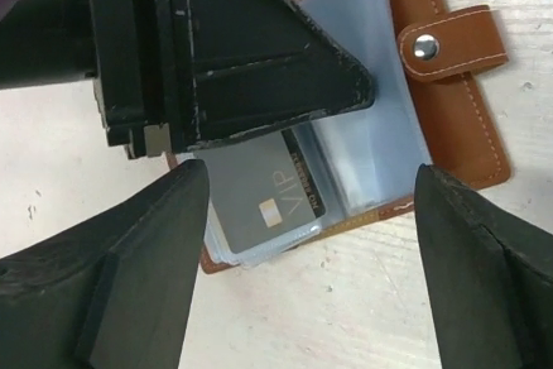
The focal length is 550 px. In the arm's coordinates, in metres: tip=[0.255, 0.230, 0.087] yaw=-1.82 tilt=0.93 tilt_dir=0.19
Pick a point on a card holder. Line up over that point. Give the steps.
Card holder: at (456, 120)
Going straight down, the gripper lands at: (408, 142)
Offset right in the picture ≈ 0.018 m
Offset up in the picture ≈ 0.009 m
Picture right, in the arm's axes = (cos(yaw), sin(yaw)) = (cos(-1.82), sin(-1.82)) = (-0.247, -0.969)
Picture up, in the arm's axes = (-sin(yaw), cos(yaw)) = (0.969, -0.247)
Move = offset right × picture right + offset up × picture up = 0.018 × (-0.247, -0.969) + 0.009 × (0.969, -0.247) = (0.004, -0.020) m
Goal = tip + move = (0.255, 0.230) + (0.004, -0.020) = (0.259, 0.210) m
Length of the move = √(0.004² + (-0.020)²) = 0.02040 m
Lined up before the move (within 0.02 m)? 0.02040 ≥ 0.02, so no
